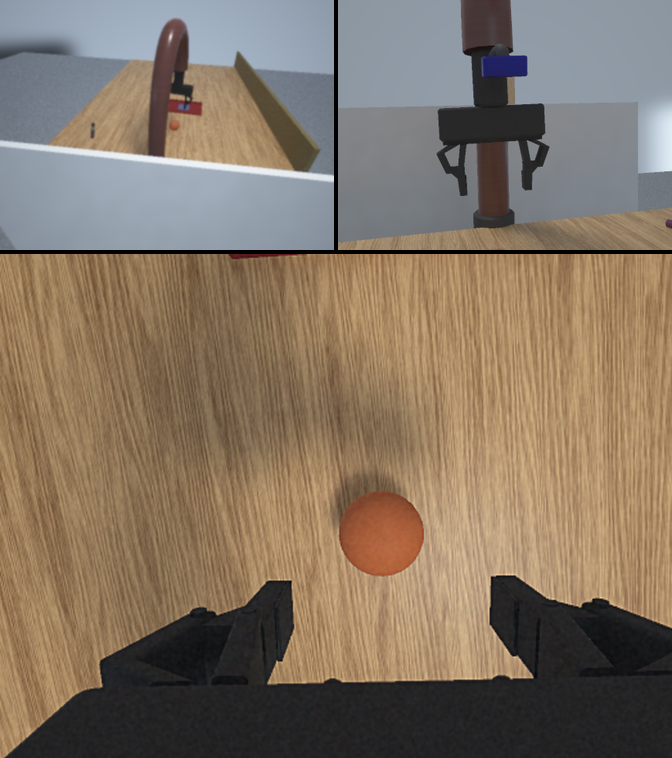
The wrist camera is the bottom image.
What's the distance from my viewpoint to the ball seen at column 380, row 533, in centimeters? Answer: 22.9 cm.
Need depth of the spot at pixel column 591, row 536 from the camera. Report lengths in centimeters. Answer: 27.0 cm.
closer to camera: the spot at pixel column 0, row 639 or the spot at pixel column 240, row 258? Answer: The spot at pixel column 240, row 258.
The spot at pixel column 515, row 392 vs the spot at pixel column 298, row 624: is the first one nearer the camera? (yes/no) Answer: Yes.
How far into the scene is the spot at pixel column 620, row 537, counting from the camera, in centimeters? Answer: 26.8 cm.
